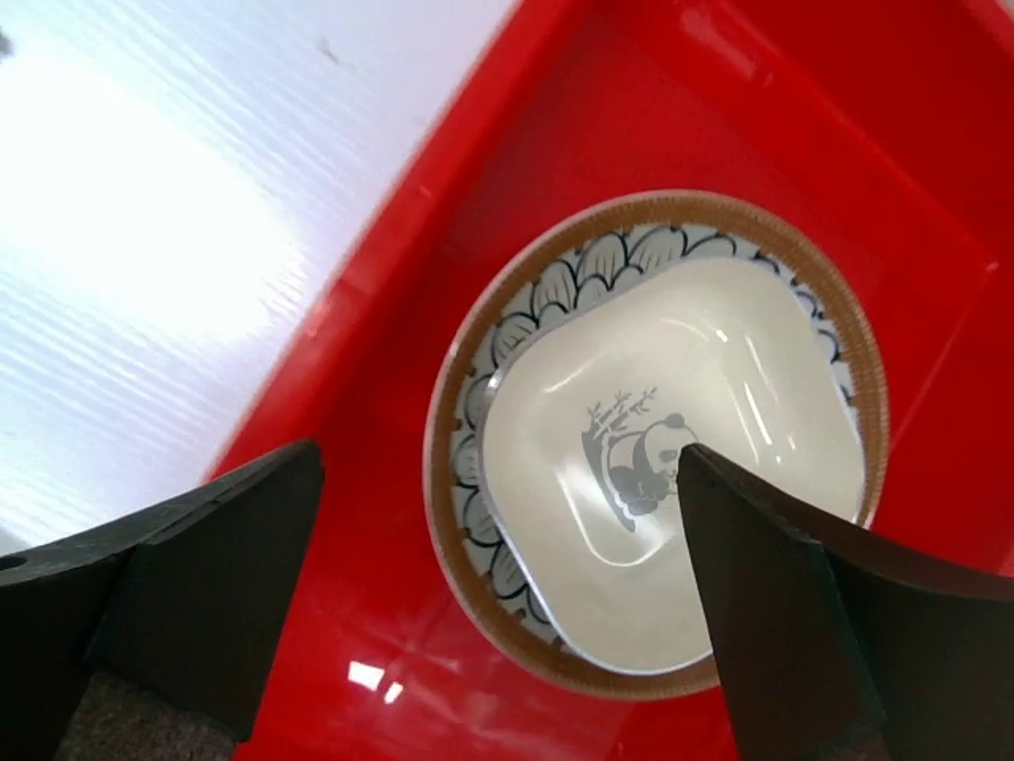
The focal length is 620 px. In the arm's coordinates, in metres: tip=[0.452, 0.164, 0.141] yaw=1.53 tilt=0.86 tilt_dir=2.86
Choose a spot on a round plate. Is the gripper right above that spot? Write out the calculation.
Round plate: at (618, 241)
Spot straight below the gripper: (447, 420)
Gap right in the image ≈ 0.067 m
Gap up in the image ≈ 0.068 m
Image right, in the arm's axes = (cos(yaw), sin(yaw)) = (cos(1.53), sin(1.53)) = (0.041, 0.999)
Image up, in the arm's axes = (-sin(yaw), cos(yaw)) = (-0.999, 0.041)
Move = gap right × image right + gap up × image up = 0.067 × (0.041, 0.999) + 0.068 × (-0.999, 0.041) = (-0.065, 0.070) m
Goal = tip + move = (0.452, 0.164) + (-0.065, 0.070) = (0.387, 0.234) m
Distance to move = √((-0.065)² + 0.070²) = 0.096 m
Lined up (within 0.02 m)? 0.096 ≥ 0.02, so no
